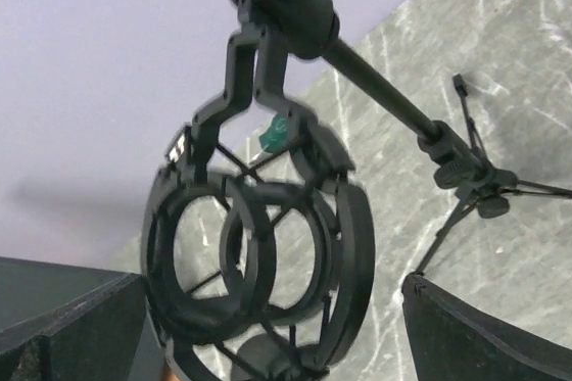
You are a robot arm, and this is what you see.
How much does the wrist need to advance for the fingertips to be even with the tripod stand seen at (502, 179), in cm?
14.4 cm forward.
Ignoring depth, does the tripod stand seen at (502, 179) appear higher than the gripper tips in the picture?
Yes.
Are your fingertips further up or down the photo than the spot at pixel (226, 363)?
In the photo, the fingertips appear further up.
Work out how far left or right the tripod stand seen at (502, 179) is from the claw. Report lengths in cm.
15.5 cm to the right, more or less.
